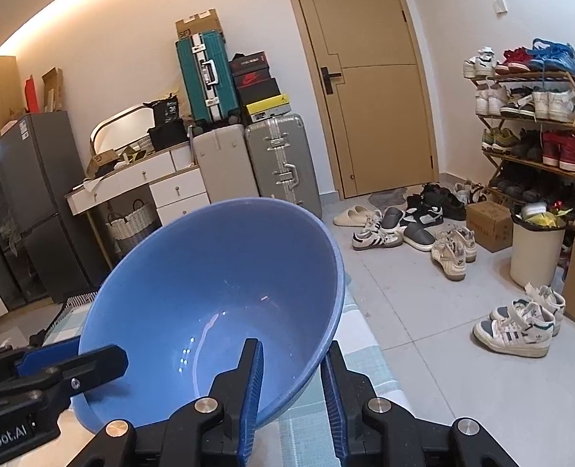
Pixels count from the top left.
[request] dist pixel (43,307) to pixel (400,182)?
Options: 606 cm | 369 cm
[reply] 369 cm
[request] Checking: how far is pixel (331,463) from my camera right now?
Options: 23 cm | 11 cm | 49 cm | 106 cm
[reply] 23 cm
[request] What's the 3D distance pixel (442,196) to pixel (38,313)?
Options: 101 cm | 360 cm | 191 cm | 678 cm
[reply] 360 cm
[request] What distance is pixel (43,307) from the camera at?
Options: 63 cm | 209 cm | 115 cm | 34 cm
[reply] 209 cm
[request] Which of pixel (433,152) and pixel (442,196) is at the front, depth-wise?
Options: pixel (433,152) | pixel (442,196)
[reply] pixel (442,196)
[request] Distance of pixel (409,146) from the lens?
Options: 258 cm | 138 cm
[reply] 258 cm
[request] Checking: how far is pixel (400,182) from my camera right now?
Options: 179 cm | 271 cm | 119 cm
[reply] 271 cm
